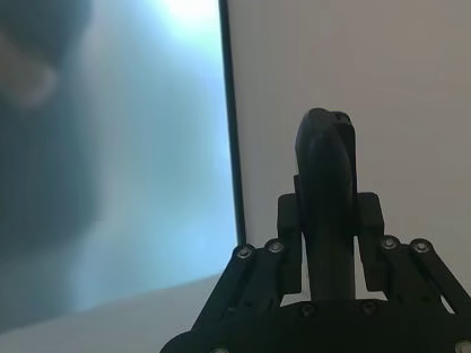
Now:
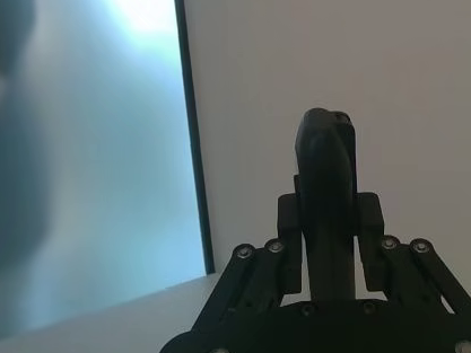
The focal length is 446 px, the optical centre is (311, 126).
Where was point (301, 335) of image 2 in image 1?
on the gripper
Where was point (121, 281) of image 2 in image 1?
[161, 266]
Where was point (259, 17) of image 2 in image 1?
[301, 14]
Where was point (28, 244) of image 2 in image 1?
[76, 228]
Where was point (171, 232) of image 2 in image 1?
[209, 220]
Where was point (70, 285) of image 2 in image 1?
[114, 268]
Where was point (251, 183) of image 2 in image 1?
[289, 176]
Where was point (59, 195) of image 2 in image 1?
[104, 183]
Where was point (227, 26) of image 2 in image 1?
[268, 21]
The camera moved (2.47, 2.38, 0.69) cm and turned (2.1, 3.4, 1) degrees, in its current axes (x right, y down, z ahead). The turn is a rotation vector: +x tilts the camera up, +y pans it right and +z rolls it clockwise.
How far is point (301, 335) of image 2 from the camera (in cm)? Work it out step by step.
Same point in image 1: it moves with the camera, so can't triangulate
Estimated depth ≈ 11.0 cm
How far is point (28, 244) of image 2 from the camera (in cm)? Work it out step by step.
Same point in image 1: (76, 228)
Lens distortion: small
Without the rotation = (76, 228) rotated by (-2.1, -3.4, -1) degrees = (41, 254)
Shift in x = 41 − 28 = 13 px
Pixels from centre = 41 − 311 = -270 px
Depth = (focal length × move right − pixels from centre × move ahead) / shift = (446 × 2.47 − (-270) × 0.69) / 13 = (1101.62 − (-186.3)) / 13 = 1287.92 / 13 = 99.1 cm
